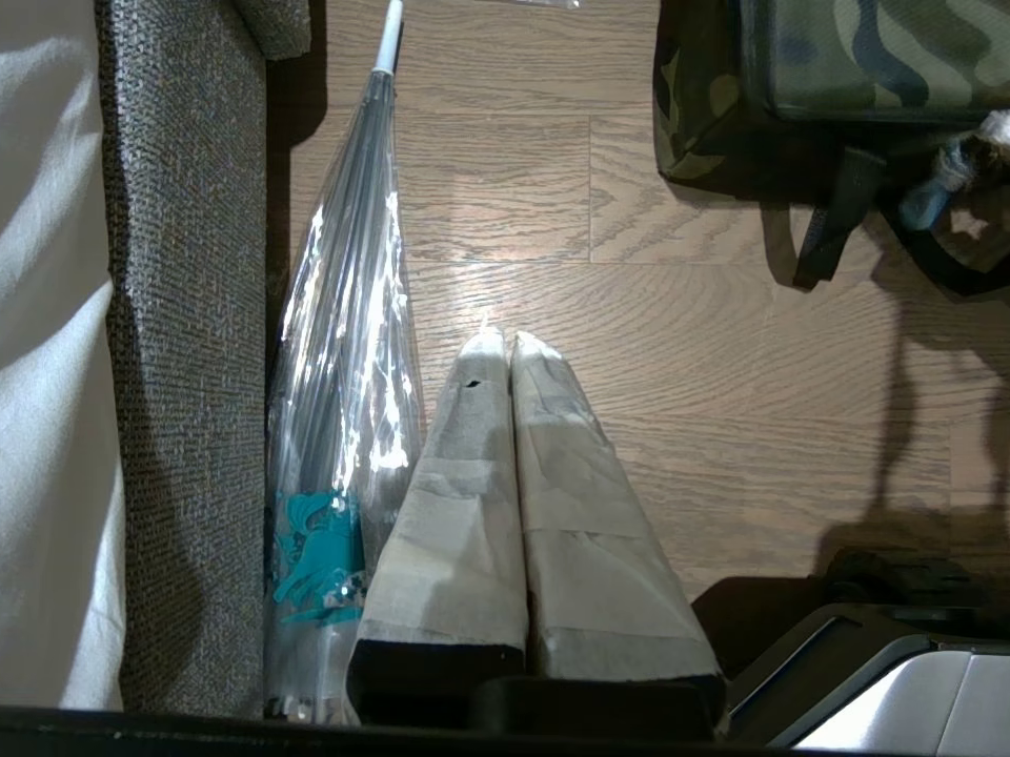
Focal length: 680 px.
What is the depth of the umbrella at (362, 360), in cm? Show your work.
Real size ≈ 11.2 cm
Opposite edges: (278, 359), (416, 362)
Size in the image = √((416 - 278)² + (362 - 359)²) = 138 px
Depth = focal length × real size / size in the image = 680 × 11.2 / 138 = 55.2 cm
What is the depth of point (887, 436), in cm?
58.4
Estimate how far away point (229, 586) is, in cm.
39.9
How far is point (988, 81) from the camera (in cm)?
42.2
